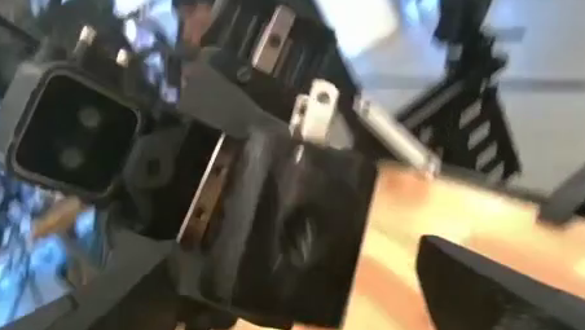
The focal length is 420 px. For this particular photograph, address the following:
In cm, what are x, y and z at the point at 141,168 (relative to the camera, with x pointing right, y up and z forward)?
(-6.3, -0.2, 17.1)

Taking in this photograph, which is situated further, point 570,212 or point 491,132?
point 491,132

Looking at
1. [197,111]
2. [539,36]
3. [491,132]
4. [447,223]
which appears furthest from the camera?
[539,36]

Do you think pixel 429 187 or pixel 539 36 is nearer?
pixel 429 187

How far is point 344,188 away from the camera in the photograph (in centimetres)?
9.3

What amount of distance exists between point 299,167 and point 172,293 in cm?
4.1

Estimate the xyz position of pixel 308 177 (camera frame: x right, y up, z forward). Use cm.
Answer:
(0.3, -0.3, 9.2)

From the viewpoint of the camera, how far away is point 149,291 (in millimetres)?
80

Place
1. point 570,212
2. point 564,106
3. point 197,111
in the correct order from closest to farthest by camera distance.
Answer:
point 197,111
point 570,212
point 564,106

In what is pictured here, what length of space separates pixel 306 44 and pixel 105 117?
9.7 cm

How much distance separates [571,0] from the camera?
303.4 cm

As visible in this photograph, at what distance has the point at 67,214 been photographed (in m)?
1.777

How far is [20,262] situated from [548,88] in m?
4.682

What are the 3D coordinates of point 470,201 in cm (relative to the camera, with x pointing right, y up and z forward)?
(19.9, -4.1, 48.2)

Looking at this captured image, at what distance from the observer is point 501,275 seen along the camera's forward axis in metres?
0.083

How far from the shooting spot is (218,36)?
17.8cm

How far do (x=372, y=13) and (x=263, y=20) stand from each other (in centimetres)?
444.5

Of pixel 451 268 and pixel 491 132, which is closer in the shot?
pixel 451 268

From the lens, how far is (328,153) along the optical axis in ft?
0.309

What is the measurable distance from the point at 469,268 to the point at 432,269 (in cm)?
1.5

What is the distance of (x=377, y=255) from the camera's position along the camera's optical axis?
0.482 m

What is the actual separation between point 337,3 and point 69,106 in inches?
171.84

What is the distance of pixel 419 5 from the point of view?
14.610ft
